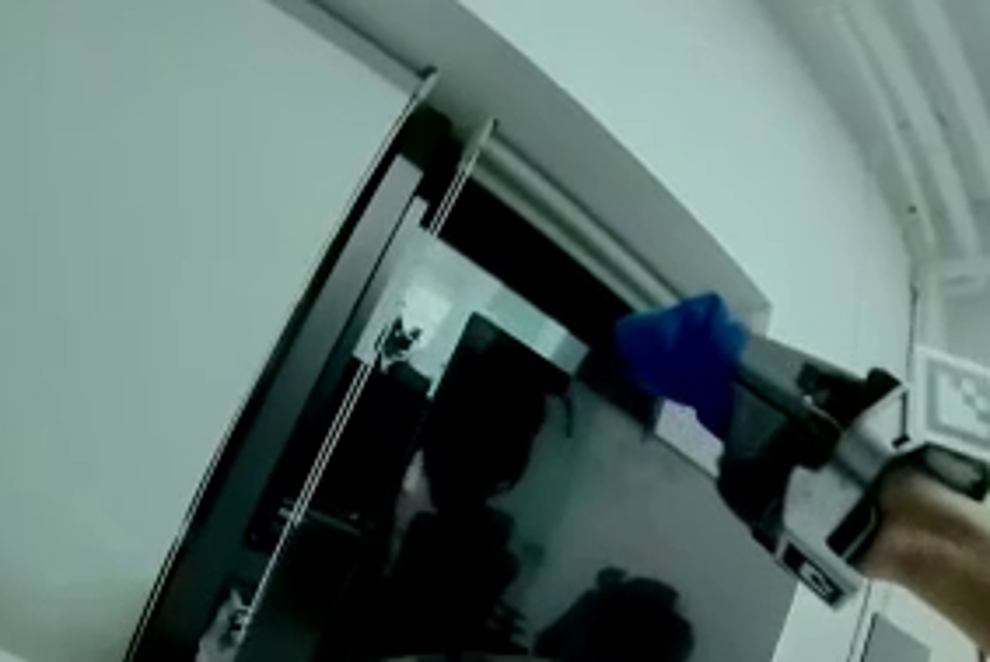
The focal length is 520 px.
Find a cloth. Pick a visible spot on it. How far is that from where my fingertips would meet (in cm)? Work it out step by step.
Where the fingertips would meet: at (489, 648), depth ~ 11.0 cm
Cloth: at (676, 352), depth ~ 35.5 cm
Forward = object depth - fingertip depth = 35.5 - 11.0 = 24.5 cm
Right of the fingertips ~ 15.1 cm
Down from the fingertips ~ -9.2 cm
Total distance = sqrt(forward**2 + right**2 + down**2) = sqrt(24.5**2 + 15.1**2 + (-9.2)**2) = 30.2 cm
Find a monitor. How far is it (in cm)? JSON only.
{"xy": [547, 527], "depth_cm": 44.9}
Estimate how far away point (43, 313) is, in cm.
56.2
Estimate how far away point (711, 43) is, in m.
1.047
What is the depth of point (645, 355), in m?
0.374
